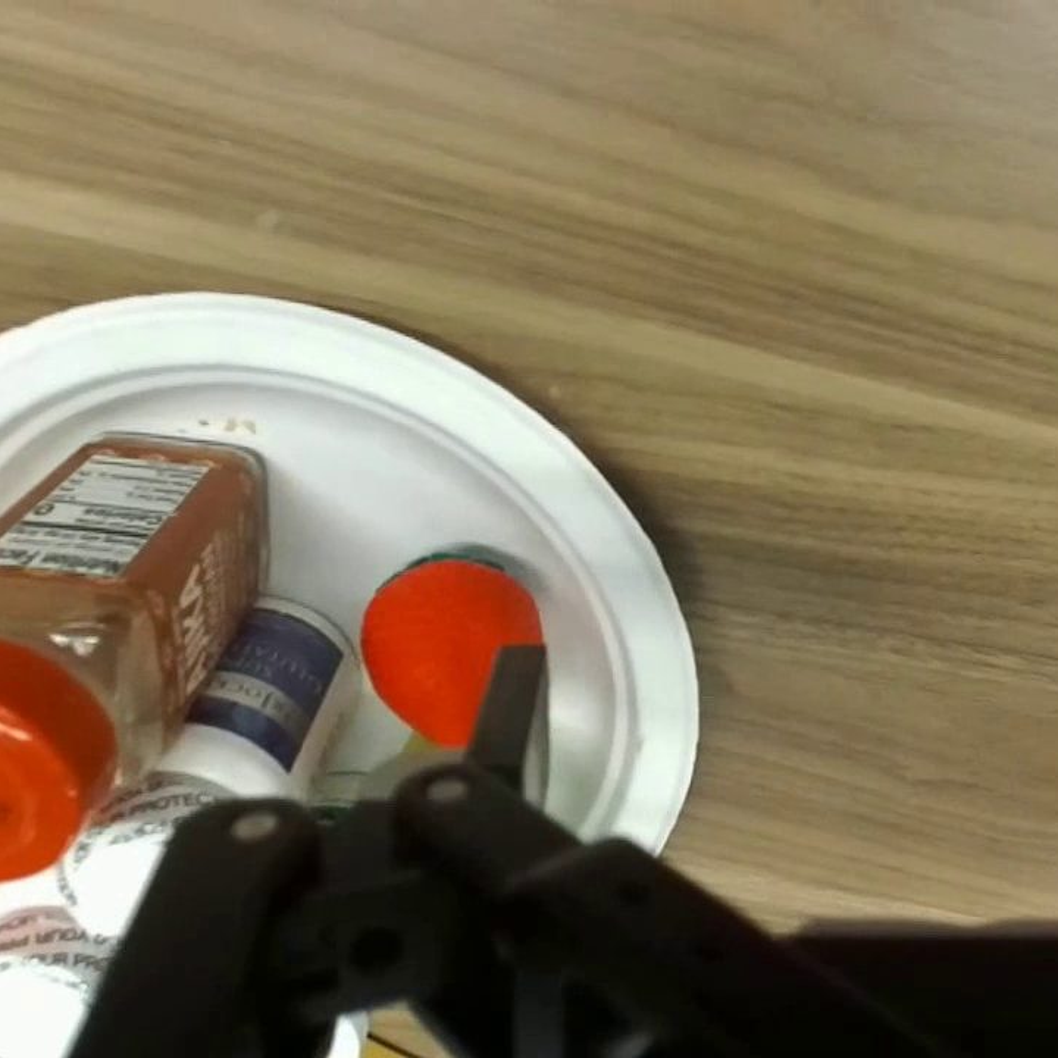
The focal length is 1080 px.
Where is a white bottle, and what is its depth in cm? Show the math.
Pixel: (256, 739)
Edges: (100, 932), (336, 629)
Apparent size = sqrt((336 - 100)^2 + (932 - 629)^2) = 384 px
Actual size ≈ 8.8 cm
Distance = focal length * actual size / apparent size = 1080 * 8.8 / 384 = 24.8 cm
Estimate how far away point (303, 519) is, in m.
0.277
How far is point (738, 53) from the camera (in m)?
0.225
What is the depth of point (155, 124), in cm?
23.3
